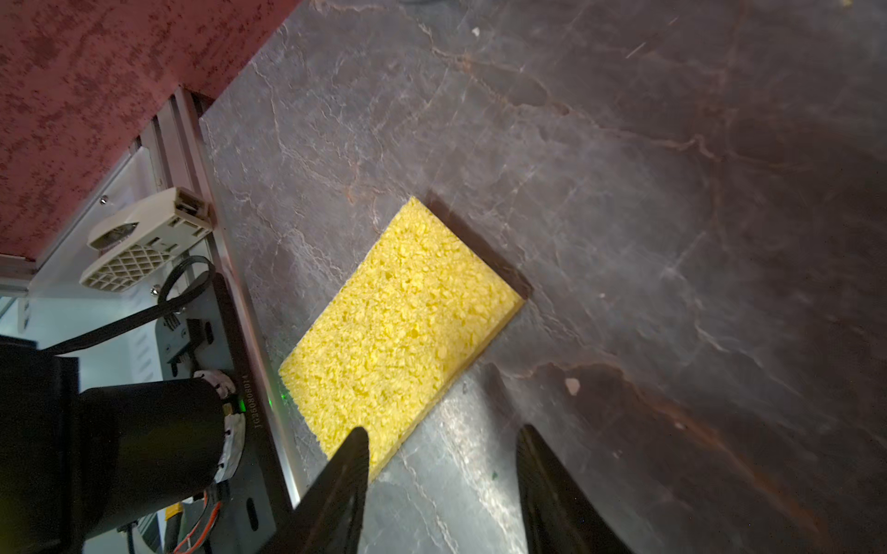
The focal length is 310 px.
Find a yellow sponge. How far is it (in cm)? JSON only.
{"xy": [423, 304], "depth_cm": 14.9}
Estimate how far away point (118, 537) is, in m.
0.214
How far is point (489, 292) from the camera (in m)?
0.138
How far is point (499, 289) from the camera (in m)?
0.137
